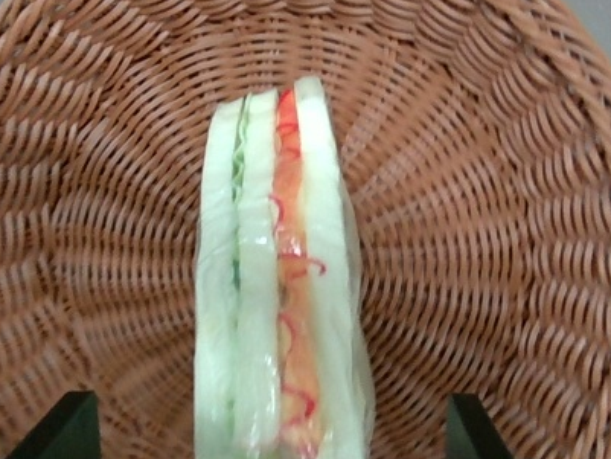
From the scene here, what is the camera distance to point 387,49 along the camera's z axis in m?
0.253

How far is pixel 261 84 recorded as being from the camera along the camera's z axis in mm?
257

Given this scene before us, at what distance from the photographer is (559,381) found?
0.239 m

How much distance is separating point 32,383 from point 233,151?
14.6cm

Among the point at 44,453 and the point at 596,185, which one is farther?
the point at 596,185

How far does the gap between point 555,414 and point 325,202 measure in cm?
13.1

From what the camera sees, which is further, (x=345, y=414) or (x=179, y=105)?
(x=179, y=105)

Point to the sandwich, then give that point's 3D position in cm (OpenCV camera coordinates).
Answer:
(282,311), at (-0.7, 2.5, 17.9)

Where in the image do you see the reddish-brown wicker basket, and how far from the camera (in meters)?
[500, 157], 0.255 meters

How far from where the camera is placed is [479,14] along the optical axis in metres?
0.216

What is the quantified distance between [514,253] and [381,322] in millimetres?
66

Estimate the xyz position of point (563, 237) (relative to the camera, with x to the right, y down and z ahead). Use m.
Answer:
(0.106, 0.003, 0.240)

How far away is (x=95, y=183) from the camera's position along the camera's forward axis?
27.2cm

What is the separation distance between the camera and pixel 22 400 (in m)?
0.266

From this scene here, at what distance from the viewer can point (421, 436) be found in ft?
0.904

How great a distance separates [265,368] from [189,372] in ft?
0.418

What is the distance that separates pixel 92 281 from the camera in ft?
0.923

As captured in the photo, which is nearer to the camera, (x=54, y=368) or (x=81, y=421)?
(x=81, y=421)

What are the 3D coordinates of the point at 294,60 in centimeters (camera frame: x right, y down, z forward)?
(-0.5, -7.4, 25.7)
